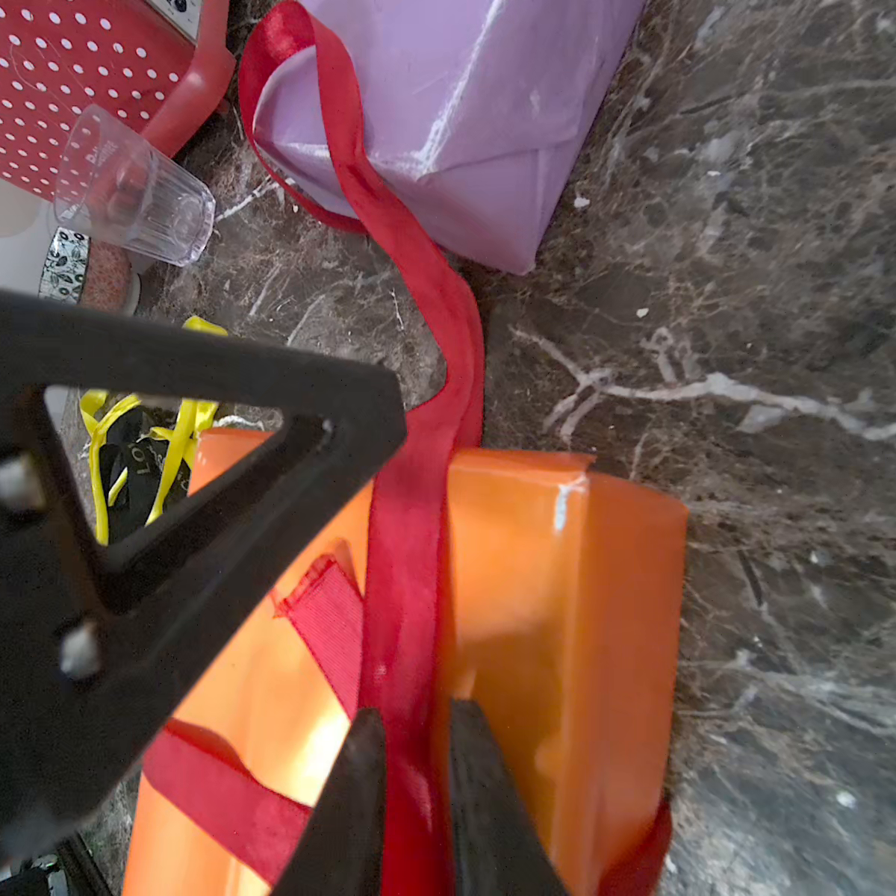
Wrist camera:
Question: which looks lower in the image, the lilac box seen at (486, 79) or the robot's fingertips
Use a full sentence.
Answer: In the image, the robot's fingertips appear lower than the lilac box seen at (486, 79).

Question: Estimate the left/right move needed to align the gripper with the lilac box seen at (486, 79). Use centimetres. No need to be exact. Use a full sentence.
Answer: Taken left-right from the claw, the lilac box seen at (486, 79) is located 2 centimeters to the right.

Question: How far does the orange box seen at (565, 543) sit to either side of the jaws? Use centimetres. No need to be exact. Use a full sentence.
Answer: Laterally, the orange box seen at (565, 543) lies away from the gripper tips by 3 centimeters to the right.

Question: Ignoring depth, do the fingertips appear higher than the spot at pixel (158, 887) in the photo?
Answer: Yes.

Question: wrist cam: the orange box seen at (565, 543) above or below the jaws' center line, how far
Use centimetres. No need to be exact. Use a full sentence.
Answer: For the arm to point straight at the orange box seen at (565, 543), its up/down shift in the gripper's own frame is 3 centimeters up.

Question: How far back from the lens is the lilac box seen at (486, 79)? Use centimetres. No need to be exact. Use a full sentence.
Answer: The photo places the lilac box seen at (486, 79) at a depth of 17 centimeters.

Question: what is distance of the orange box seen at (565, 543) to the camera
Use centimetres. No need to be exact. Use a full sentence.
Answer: From the viewpoint of this photo, the orange box seen at (565, 543) is 9 centimeters away.

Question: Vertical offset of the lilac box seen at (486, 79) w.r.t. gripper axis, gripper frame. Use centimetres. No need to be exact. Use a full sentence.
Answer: In gripper coordinates, the vertical delta from the gripper's pointing axis to the lilac box seen at (486, 79) is 11 centimeters up.

